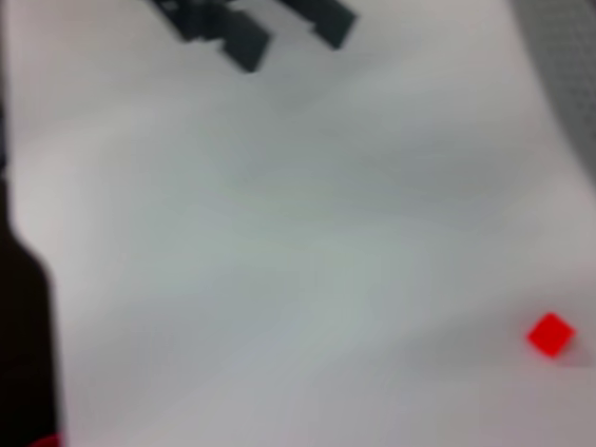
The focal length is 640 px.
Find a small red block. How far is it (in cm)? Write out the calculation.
Pixel: (551, 335)
Edge pixels: (539, 349), (562, 321)
Apparent size = sqrt((562 - 539)**2 + (349 - 321)**2) = 36 px
Real size ~ 1.8 cm
Distance from the camera = focal length * real size / apparent size = 640 * 1.8 / 36 = 32.0 cm
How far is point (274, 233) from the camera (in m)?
0.390
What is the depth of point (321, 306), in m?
0.363
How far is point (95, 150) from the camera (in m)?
0.449
